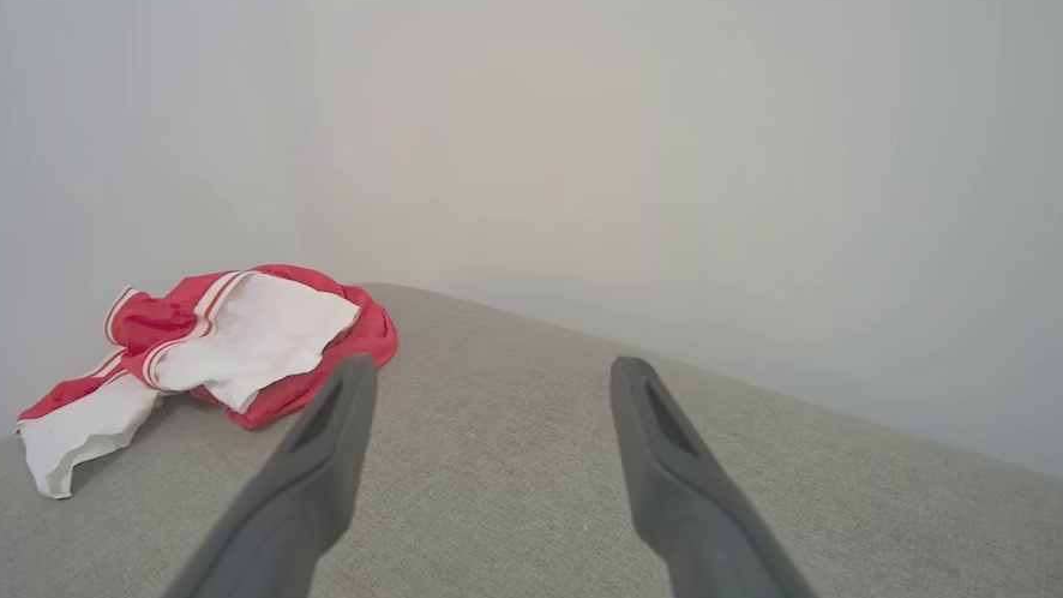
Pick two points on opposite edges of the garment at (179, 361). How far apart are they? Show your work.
Physical size ~ 27.7 cm
Edge pixels: (18, 420), (367, 294)
Size in the image = sqrt((367 - 18)**2 + (420 - 294)**2) = 371 px
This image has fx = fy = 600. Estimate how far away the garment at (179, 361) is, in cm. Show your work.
Depth = focal length * physical size / size in the image = 600 * 27.7 / 371 = 44.8 cm
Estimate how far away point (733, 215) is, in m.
0.513
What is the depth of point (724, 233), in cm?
52.5
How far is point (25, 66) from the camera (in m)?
0.706
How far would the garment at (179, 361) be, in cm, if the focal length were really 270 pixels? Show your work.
Depth = focal length * physical size / size in the image = 270 * 27.7 / 371 = 20.2 cm
